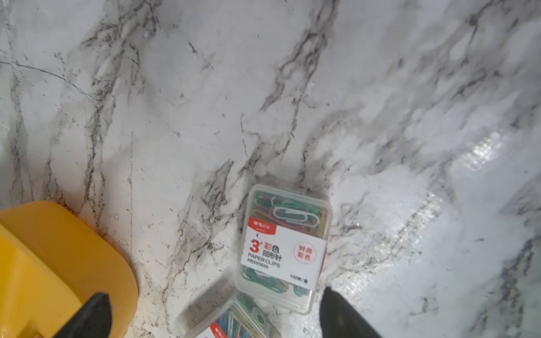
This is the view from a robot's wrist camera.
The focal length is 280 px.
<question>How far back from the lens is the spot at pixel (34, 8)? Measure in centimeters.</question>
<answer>20.9 cm or so.</answer>
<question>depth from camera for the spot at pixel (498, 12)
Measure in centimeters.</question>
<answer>It's roughly 16.5 cm from the lens.</answer>
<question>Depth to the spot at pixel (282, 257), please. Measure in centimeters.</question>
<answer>The spot at pixel (282, 257) sits about 18.9 cm away.</answer>
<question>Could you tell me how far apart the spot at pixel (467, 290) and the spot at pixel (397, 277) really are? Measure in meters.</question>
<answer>Around 0.035 m.</answer>
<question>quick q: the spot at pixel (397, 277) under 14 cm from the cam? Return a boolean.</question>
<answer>False</answer>
